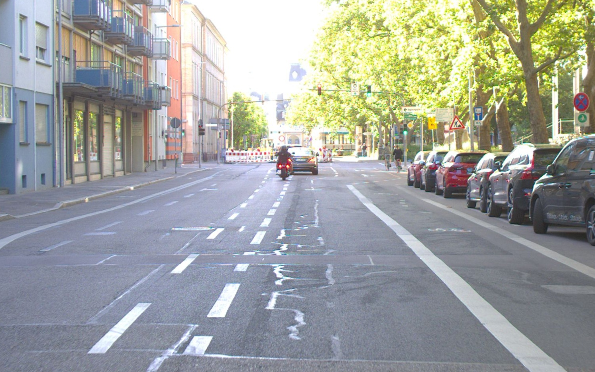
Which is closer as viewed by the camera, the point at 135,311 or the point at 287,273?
the point at 135,311

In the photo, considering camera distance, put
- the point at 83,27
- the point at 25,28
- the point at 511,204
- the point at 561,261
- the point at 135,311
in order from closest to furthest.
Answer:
1. the point at 135,311
2. the point at 561,261
3. the point at 511,204
4. the point at 25,28
5. the point at 83,27

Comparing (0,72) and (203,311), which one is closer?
(203,311)

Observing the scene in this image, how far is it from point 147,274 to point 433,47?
6051 centimetres

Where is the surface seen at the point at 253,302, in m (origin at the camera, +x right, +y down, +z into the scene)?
(-0.41, 1.10, 12.97)

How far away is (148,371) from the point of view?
29.7ft

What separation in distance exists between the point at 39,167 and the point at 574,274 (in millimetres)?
31182

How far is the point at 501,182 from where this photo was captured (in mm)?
30501

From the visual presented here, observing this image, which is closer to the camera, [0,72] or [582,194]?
[582,194]

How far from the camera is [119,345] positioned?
1016 centimetres

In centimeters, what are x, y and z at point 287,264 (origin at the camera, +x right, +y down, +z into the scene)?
(-12, 95, 1680)

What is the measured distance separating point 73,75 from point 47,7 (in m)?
5.77

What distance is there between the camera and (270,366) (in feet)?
30.7

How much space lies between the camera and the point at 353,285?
47.4 ft

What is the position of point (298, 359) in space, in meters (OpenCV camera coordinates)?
(0.01, 1.19, 9.48)

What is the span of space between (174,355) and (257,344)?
70cm

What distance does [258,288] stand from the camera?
46.0ft

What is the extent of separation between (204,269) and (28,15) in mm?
28894

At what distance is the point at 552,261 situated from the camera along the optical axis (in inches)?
696

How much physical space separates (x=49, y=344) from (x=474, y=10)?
4754 cm

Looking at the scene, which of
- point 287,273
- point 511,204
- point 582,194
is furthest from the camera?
point 511,204

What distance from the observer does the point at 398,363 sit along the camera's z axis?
936 cm

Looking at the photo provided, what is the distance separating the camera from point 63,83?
1925 inches
